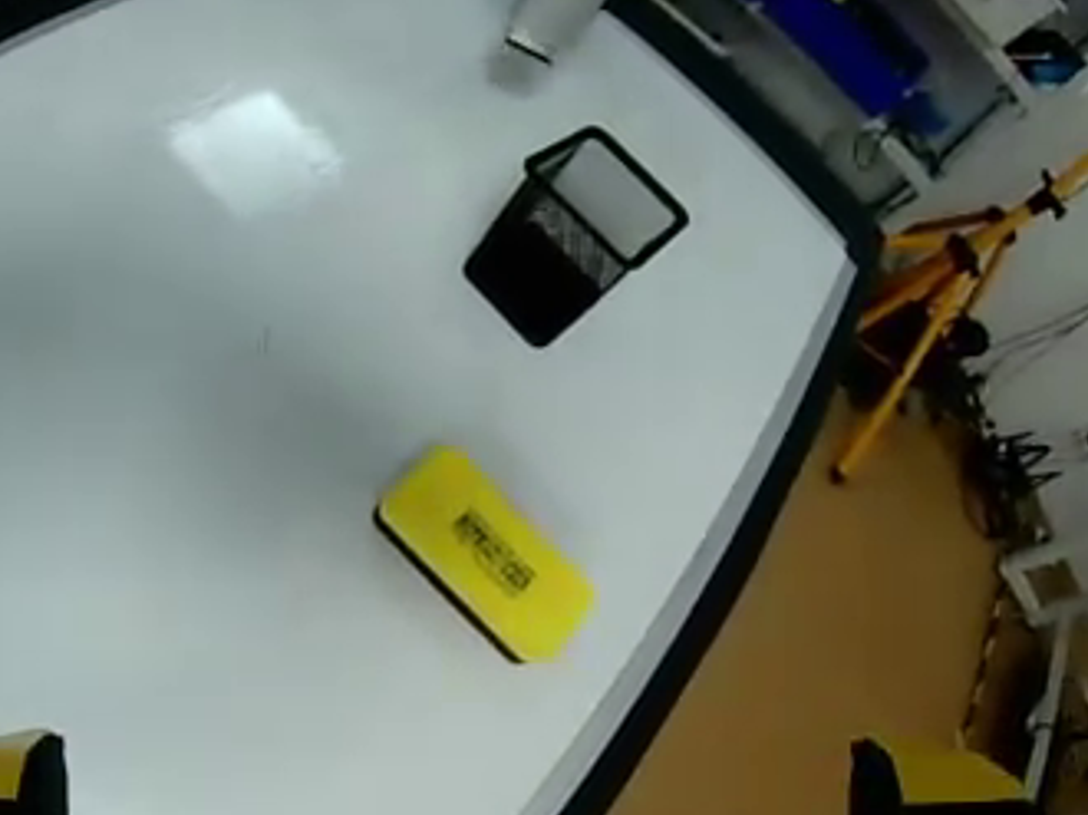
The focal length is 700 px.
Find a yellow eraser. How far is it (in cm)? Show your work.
Position in the image: (453, 522)
Edges: (405, 475), (568, 638)
Size in the image = √((568 − 405)² + (638 − 475)²) = 231 px
Physical size ≈ 11.1 cm
Depth = focal length × physical size / size in the image = 700 × 11.1 / 231 = 33.6 cm
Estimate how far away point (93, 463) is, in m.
0.295
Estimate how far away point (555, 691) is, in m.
0.339
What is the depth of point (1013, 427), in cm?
210.8
